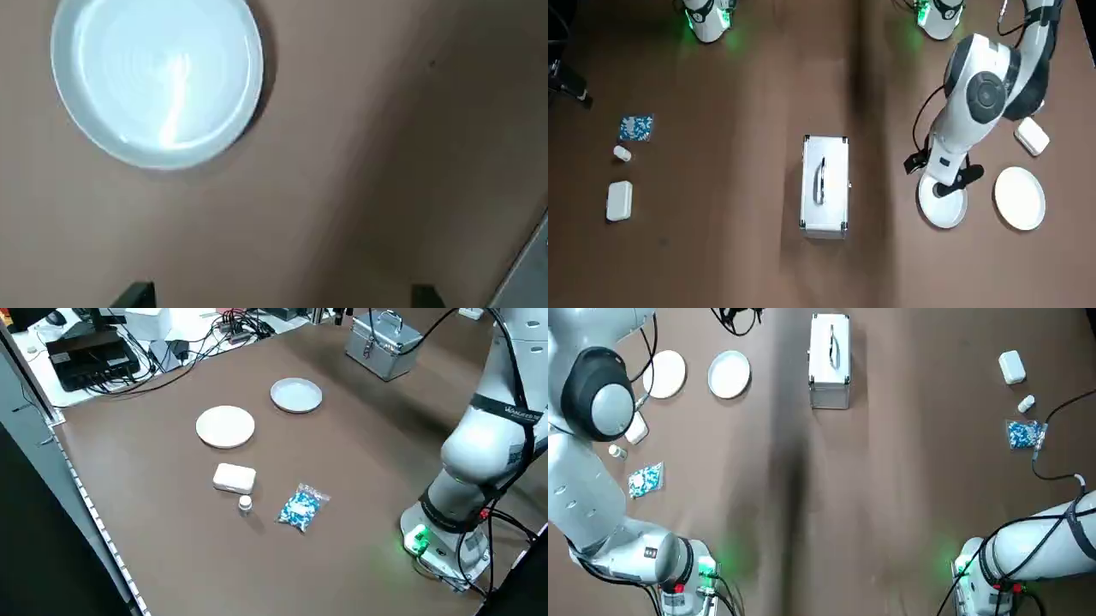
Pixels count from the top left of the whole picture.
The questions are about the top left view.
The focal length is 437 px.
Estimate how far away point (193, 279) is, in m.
0.432
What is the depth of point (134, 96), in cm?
39.0
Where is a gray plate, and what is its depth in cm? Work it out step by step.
Location: (156, 57)
Opposite edges: (51, 58), (263, 58)
Span in pixels = 263 - 51 = 212 px
Physical span ~ 18.5 cm
Depth = focal length * physical span / span in pixels = 437 * 18.5 / 212 = 38.1 cm
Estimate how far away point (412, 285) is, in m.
0.420
